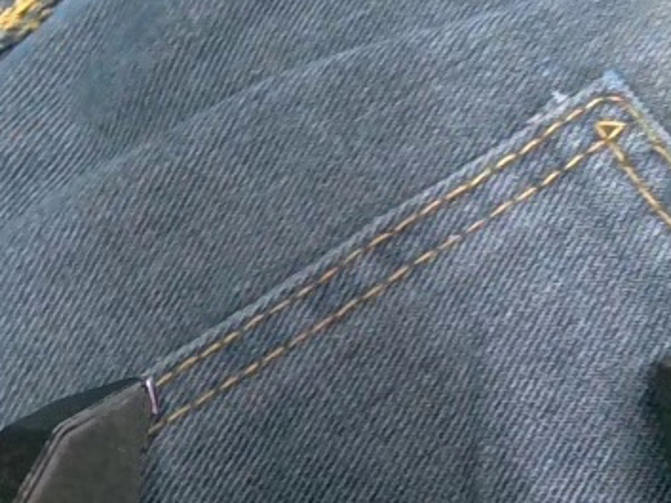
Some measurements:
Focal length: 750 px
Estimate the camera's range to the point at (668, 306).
101 millimeters

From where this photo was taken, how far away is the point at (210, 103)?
128 millimeters

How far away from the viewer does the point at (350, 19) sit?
130 millimeters

